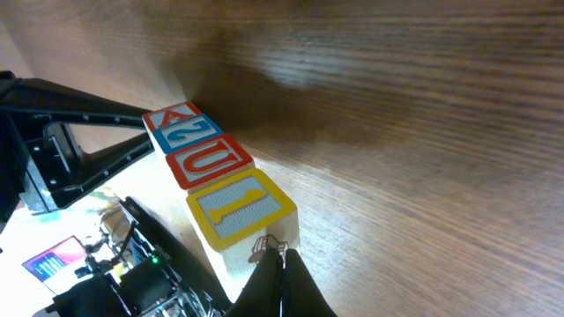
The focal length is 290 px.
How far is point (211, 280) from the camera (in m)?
0.382
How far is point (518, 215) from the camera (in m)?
0.076
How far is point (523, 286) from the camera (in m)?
0.085
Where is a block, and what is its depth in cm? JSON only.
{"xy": [212, 159], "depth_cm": 11.6}
